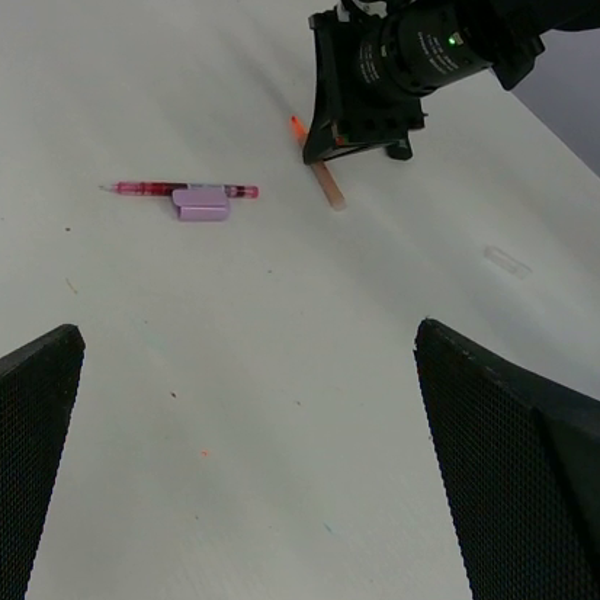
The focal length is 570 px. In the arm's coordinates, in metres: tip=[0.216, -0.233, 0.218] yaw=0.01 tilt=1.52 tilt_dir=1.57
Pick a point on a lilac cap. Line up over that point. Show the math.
Lilac cap: pixel (204, 207)
Going straight down, the gripper lands at: (133, 515)
Error right in the picture: about 0.023 m
Error up in the picture: about 0.212 m
Picture right, in the arm's axes = (cos(yaw), sin(yaw)) = (cos(0.01), sin(0.01)) = (1.000, 0.010)
Picture up, in the arm's axes = (-sin(yaw), cos(yaw)) = (-0.010, 1.000)
Move = error right * picture right + error up * picture up = 0.023 * (1.000, 0.010) + 0.212 * (-0.010, 1.000) = (0.021, 0.212) m
Target = tip + move = (0.216, -0.233) + (0.021, 0.212) = (0.237, -0.021) m
Length of the move = sqrt(0.021^2 + 0.212^2) = 0.213 m
Lined up before the move (within 0.02 m)? 0.213 >= 0.02, so no
